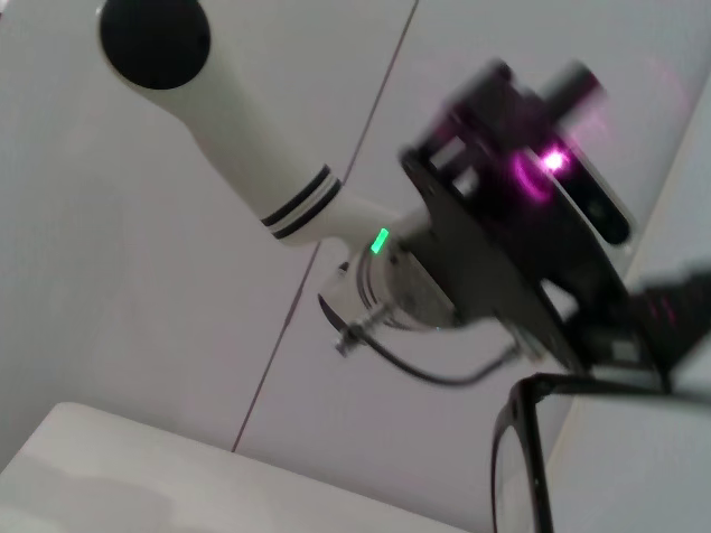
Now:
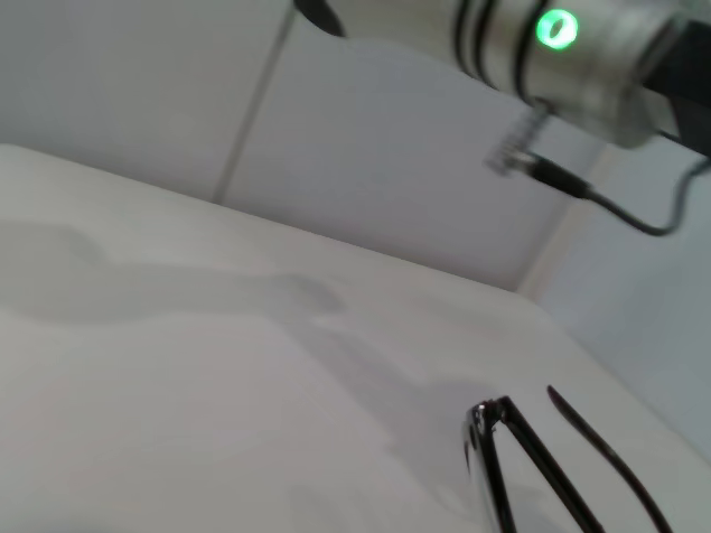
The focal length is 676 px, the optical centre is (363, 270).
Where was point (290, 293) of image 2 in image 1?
[273, 519]
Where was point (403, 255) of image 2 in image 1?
[393, 502]
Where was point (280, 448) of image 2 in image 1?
out of view
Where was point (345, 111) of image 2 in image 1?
[337, 373]
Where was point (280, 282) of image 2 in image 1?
[267, 510]
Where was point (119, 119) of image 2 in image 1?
[162, 378]
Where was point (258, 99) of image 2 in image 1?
[268, 363]
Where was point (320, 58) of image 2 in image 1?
[317, 334]
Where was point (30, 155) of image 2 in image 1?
[93, 404]
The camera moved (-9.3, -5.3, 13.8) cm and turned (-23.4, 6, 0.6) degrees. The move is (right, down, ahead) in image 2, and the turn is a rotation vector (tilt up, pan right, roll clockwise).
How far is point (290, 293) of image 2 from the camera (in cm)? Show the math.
In image 1: (273, 519)
Lens distortion: small
Without the rotation = (273, 519) rotated by (23.4, -6, -0.6) degrees = (208, 235)
Shift in x = 208 - 290 = -82 px
Pixels from centre = 208 - 363 = -155 px
Depth = (focal length * move right - pixels from centre * move ahead) / shift = (676 * (-9.3) - (-155) * 13.8) / (-82) = (-6286.8 - (-2139)) / (-82) = -4147.8 / (-82) = 50.6 cm
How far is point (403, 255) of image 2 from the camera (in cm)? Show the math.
In image 1: (393, 502)
Lens distortion: small
Without the rotation = (393, 502) rotated by (23.4, -6, -0.6) degrees = (322, 217)
Shift in x = 322 - 403 = -81 px
Pixels from centre = 322 - 363 = -41 px
Depth = (focal length * move right - pixels from centre * move ahead) / shift = (676 * (-9.3) - (-41) * 13.8) / (-81) = (-6286.8 - (-565.8)) / (-81) = -5721 / (-81) = 70.6 cm
